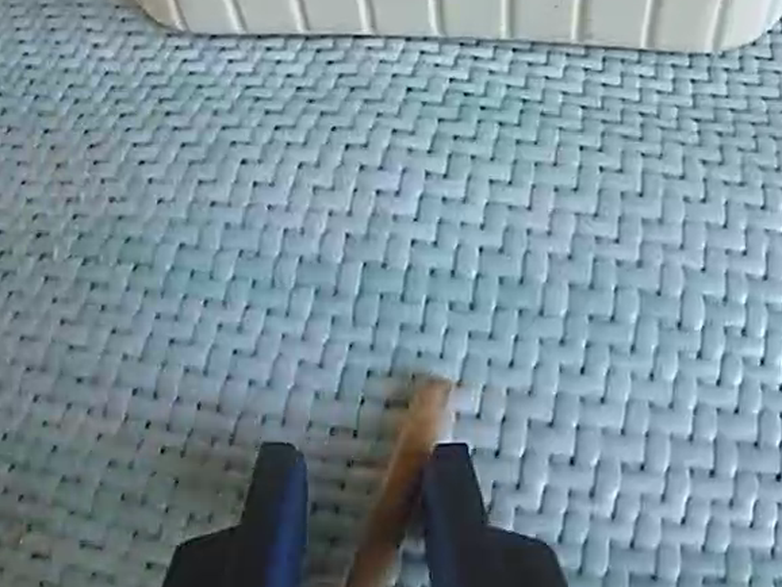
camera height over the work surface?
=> 0.127 m
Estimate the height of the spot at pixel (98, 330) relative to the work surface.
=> 0.000 m
